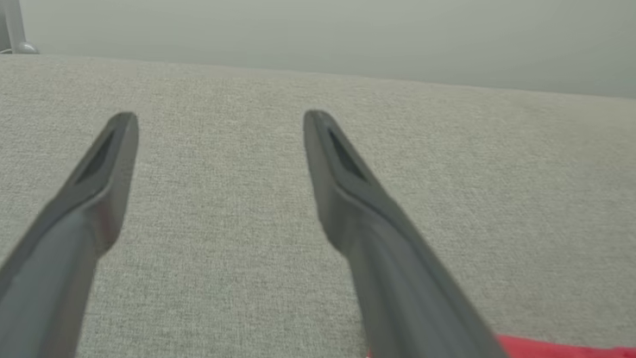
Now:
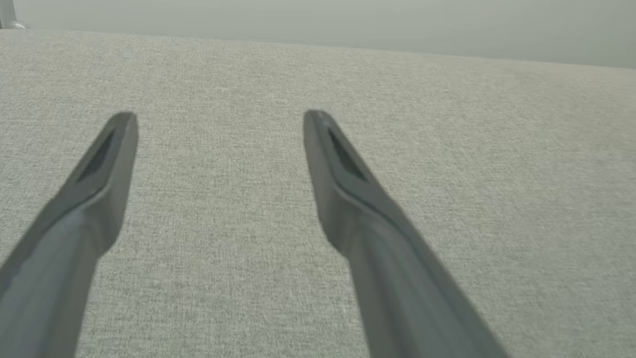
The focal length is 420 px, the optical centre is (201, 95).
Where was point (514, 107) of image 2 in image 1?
[525, 143]
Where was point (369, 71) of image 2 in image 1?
[379, 103]
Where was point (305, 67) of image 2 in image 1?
[314, 99]
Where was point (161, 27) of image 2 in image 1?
[169, 50]
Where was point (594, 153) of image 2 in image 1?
[606, 194]
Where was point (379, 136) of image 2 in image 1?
[389, 175]
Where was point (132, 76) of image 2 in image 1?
[141, 107]
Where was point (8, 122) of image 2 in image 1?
[18, 156]
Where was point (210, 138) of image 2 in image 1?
[220, 175]
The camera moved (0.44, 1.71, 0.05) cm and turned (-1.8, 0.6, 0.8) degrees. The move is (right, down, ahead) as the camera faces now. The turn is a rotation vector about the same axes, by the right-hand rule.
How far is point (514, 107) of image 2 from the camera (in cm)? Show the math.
In image 1: (525, 143)
Lens distortion: too large to triangulate
Estimated depth ≈ 36.9 cm
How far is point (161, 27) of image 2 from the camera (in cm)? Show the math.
In image 1: (169, 50)
Lens distortion: small
Without the rotation = (169, 50) rotated by (1.8, -0.6, -0.8) degrees = (164, 37)
Shift in y = 37 - 27 = 10 px
Pixels from centre = 37 - 95 = -58 px
Depth = (focal length × move down - pixels from centre × move ahead) / shift = (420 × 1.71 - (-58) × 0.05) / 10 = (718.2 - (-2.9)) / 10 = 721.1 / 10 = 72.1 cm
